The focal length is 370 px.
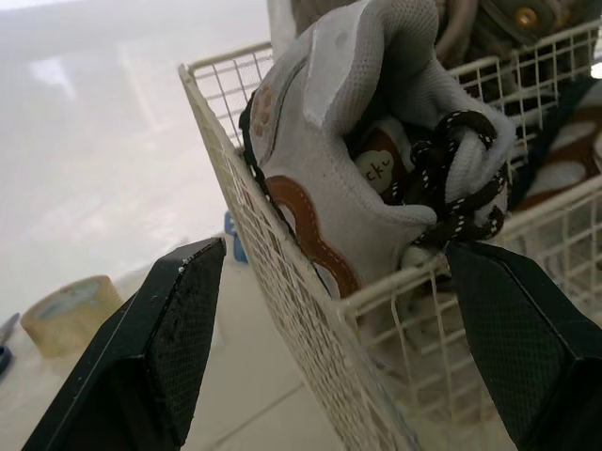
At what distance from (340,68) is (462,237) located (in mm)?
55

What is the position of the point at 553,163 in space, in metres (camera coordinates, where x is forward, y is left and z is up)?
(0.184, -0.125, 0.030)

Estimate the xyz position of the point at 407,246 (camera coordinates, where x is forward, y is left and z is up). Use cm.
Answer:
(10.4, -2.9, -0.7)

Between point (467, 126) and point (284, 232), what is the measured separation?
0.208 feet

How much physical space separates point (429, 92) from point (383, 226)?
4.3 cm

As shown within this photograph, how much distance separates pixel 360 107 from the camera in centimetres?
9.7

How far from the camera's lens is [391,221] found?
9.9 cm

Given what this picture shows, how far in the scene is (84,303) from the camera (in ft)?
1.46

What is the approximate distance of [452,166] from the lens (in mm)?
100

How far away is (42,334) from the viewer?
0.44 meters

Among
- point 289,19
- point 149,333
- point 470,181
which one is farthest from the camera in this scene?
point 289,19

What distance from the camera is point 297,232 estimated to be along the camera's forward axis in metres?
0.12

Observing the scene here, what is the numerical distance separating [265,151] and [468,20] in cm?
11.9

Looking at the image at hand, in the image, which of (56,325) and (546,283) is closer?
(546,283)

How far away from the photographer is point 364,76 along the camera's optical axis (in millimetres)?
92

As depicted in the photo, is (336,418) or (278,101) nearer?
(278,101)

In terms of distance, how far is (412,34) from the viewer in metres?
0.10

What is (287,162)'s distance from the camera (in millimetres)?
116

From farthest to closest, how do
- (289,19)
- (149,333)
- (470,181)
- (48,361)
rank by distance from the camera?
(48,361) > (289,19) > (470,181) > (149,333)

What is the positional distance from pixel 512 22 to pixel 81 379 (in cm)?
21.6

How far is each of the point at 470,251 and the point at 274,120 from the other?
0.07m

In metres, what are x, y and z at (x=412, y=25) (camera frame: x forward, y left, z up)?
(0.098, -0.029, 0.052)

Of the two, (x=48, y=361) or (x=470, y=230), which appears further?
(x=48, y=361)
